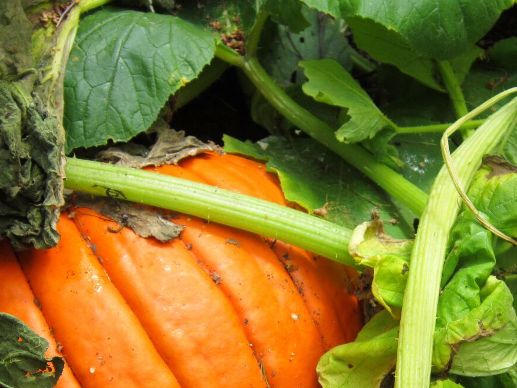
Looking at this photo, what's the depth of the green stalk with ridges at pixel 212,206? Roughly is fine.
925 millimetres
To pick up the green stalk with ridges at pixel 212,206, how wide is it across? Roughly is fine.
23 millimetres
